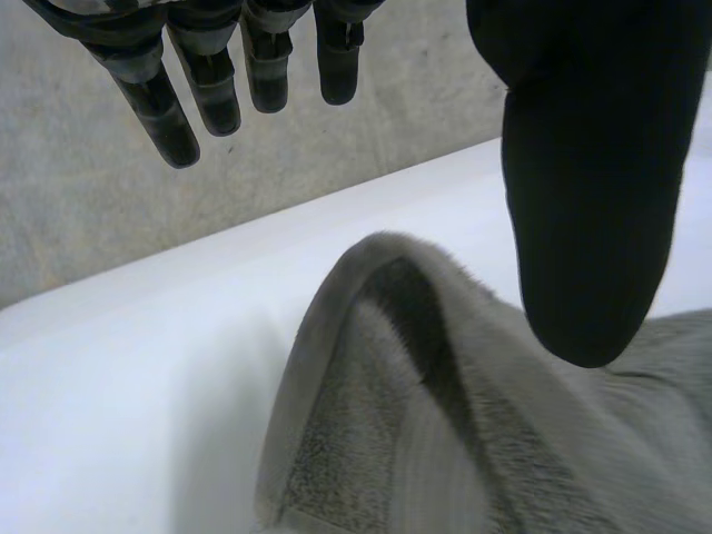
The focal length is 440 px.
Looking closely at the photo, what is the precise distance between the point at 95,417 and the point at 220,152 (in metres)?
0.381

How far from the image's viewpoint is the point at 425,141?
67.6 cm

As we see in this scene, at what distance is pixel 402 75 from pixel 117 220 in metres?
0.439

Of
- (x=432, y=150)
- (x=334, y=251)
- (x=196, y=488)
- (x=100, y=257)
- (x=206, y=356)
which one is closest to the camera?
(x=196, y=488)

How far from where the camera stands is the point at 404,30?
610 millimetres

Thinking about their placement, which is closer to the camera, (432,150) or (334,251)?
(334,251)

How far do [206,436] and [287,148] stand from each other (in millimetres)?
438

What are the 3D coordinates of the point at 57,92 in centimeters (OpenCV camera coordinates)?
(-34.2, -20.3, 49.4)

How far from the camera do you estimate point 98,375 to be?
341mm

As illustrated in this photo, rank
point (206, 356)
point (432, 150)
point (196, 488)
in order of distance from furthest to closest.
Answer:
point (432, 150) → point (206, 356) → point (196, 488)

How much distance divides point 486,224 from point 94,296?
1.453 ft

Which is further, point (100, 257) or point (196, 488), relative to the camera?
point (100, 257)

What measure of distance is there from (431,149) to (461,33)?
0.170m

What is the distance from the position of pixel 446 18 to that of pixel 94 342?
61.1cm

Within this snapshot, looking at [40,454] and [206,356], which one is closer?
[40,454]

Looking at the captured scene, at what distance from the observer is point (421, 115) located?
25.95 inches

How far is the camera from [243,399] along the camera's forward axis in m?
0.282

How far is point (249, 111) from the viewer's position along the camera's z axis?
22.44 inches

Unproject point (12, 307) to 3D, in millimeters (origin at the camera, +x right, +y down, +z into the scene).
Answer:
(-423, 45, 531)

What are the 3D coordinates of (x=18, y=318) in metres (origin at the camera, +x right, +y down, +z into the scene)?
(-0.387, 0.055, 0.494)

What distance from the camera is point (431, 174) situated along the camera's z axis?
622 millimetres

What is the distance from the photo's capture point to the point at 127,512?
222 millimetres

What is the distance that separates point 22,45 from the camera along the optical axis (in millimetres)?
470
